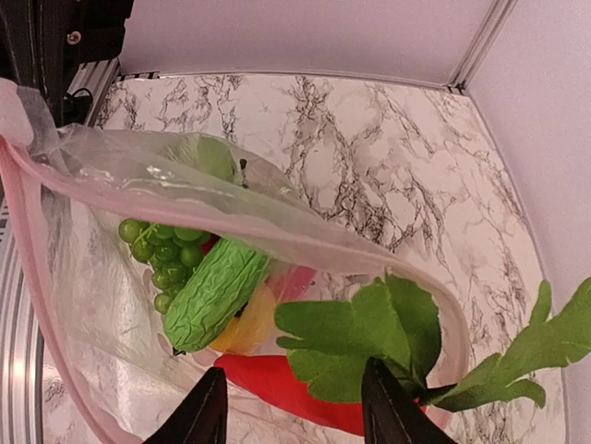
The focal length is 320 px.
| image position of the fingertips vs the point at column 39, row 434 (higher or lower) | higher |
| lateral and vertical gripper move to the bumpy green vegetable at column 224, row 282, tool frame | 4.1 cm left / 3.4 cm down |
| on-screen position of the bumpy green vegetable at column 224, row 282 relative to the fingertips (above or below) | above |
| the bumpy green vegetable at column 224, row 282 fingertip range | 11.2 cm |
